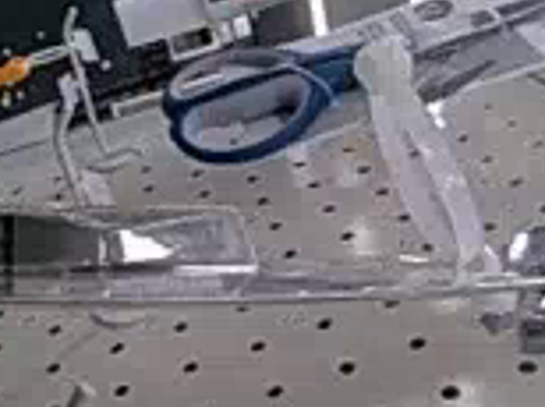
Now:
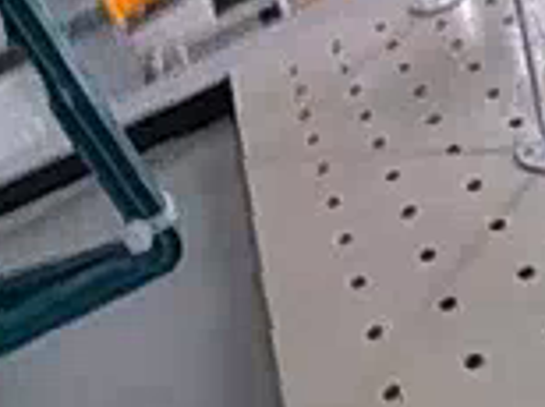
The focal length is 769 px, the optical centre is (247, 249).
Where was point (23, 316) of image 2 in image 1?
out of view
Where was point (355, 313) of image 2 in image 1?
out of view
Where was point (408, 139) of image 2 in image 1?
hidden
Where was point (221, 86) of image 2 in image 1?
out of view
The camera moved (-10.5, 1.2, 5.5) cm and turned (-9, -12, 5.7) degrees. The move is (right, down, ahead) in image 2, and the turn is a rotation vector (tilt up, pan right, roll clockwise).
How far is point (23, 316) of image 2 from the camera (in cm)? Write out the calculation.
Same point in image 1: out of view, so can't triangulate
Depth by eye ≈ 23.4 cm
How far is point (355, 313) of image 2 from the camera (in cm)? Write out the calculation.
Same point in image 1: out of view, so can't triangulate
Depth by eye ≈ 29.4 cm
